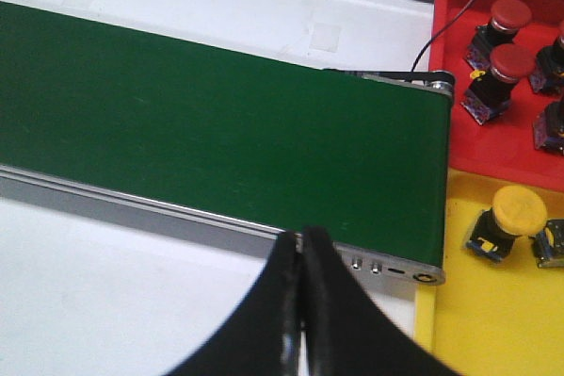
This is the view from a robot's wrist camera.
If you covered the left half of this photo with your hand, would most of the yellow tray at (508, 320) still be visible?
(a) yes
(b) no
a

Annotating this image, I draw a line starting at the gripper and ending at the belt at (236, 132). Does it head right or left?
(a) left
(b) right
a

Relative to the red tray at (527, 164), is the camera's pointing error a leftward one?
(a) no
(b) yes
b

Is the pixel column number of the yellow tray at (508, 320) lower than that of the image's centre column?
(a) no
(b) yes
a

